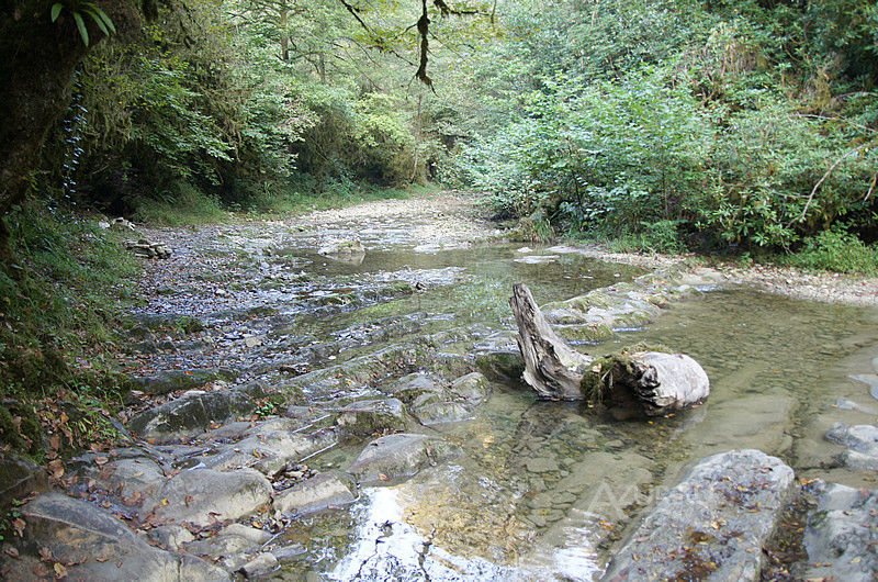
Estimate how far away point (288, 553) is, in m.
2.730
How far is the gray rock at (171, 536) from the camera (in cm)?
262.3
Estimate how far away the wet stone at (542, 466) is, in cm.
367.0
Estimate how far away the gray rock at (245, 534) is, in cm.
281.1
